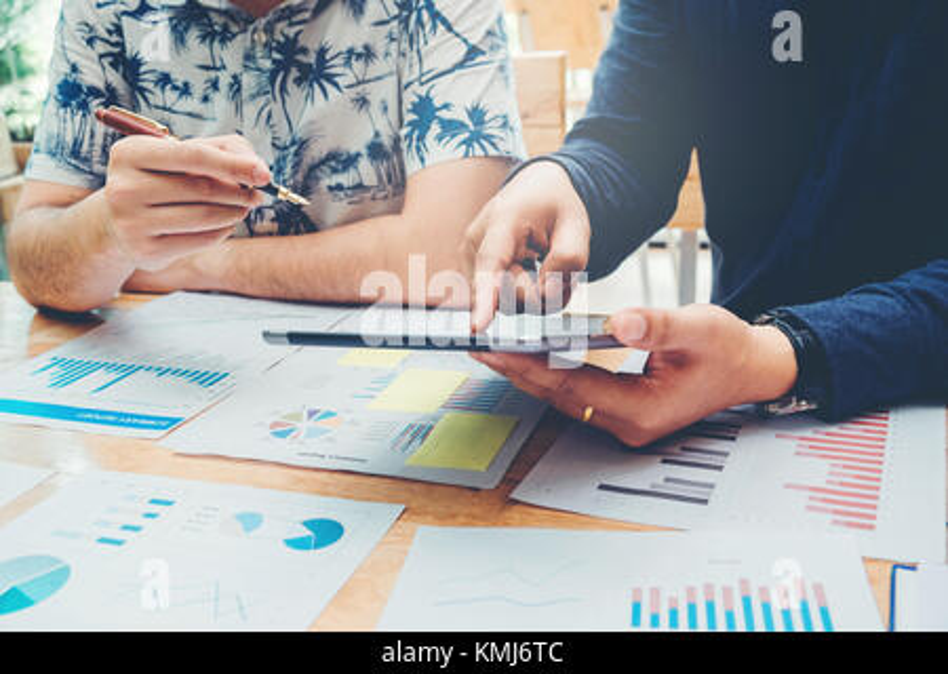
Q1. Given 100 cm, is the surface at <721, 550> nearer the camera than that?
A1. Yes

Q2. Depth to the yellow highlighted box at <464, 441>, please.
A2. Around 71.8 cm

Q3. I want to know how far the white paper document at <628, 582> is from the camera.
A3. Around 58.2 cm

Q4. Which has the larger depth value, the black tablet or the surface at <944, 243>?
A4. The surface at <944, 243>

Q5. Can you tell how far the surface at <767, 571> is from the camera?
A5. Around 58.1 cm

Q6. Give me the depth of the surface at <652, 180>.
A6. Around 99.1 cm

